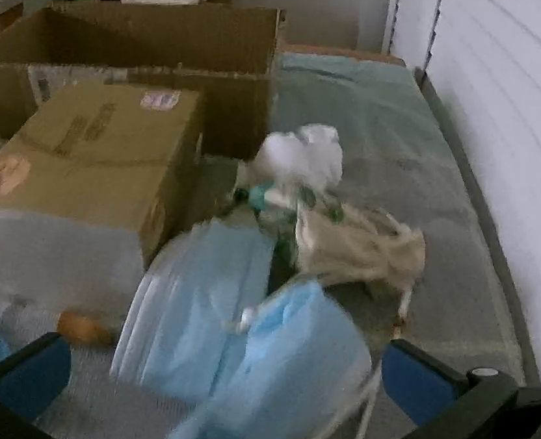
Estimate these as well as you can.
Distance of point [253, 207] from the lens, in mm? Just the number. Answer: 228
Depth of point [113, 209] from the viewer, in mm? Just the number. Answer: 193
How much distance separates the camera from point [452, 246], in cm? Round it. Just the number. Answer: 27
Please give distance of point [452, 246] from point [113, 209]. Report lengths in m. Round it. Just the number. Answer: 0.19
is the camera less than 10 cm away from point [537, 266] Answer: No
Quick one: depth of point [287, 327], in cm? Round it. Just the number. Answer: 17
